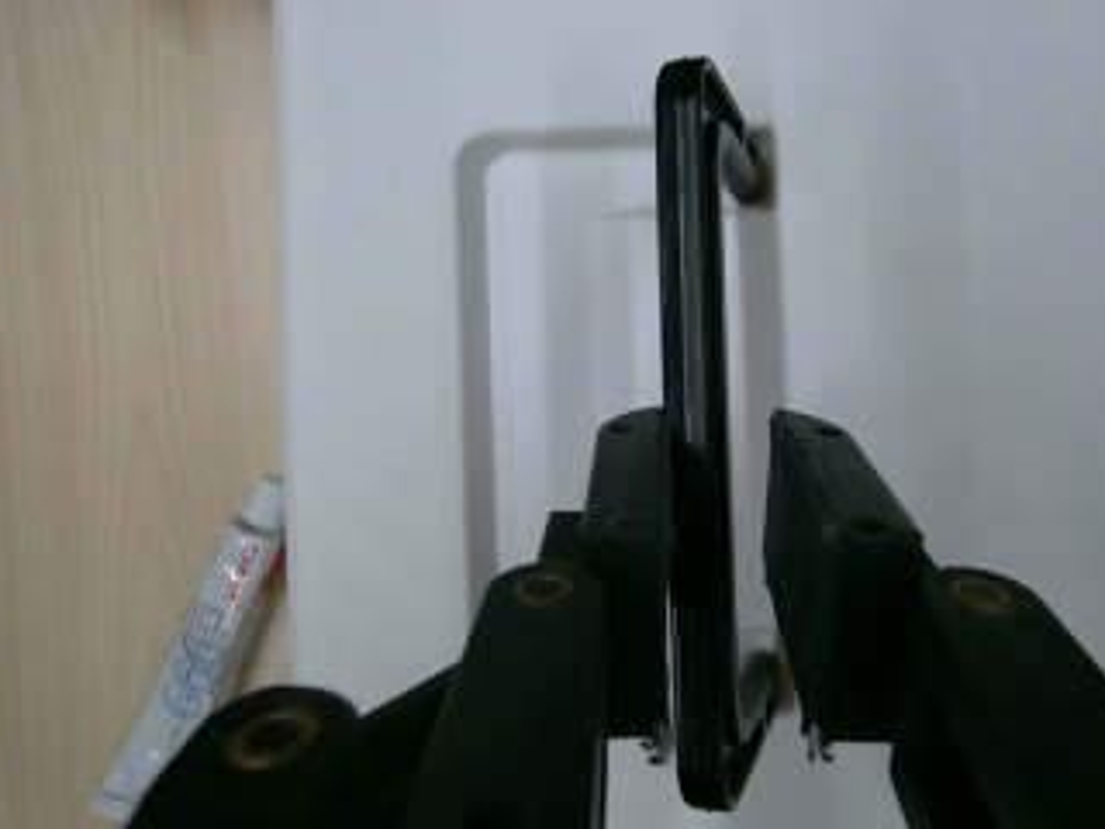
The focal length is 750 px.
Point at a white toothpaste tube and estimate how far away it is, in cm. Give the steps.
Position in the image: (212, 644)
Opposite edges: (176, 640), (238, 671)
Apparent size = √((238 − 176)² + (671 − 640)²) = 69 px
Real size ≈ 2.3 cm
Distance from the camera = focal length × real size ÷ apparent size = 750 × 2.3 ÷ 69 = 25.0 cm
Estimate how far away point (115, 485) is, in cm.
27.4
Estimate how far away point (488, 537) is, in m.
0.137
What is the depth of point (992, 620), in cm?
6.5
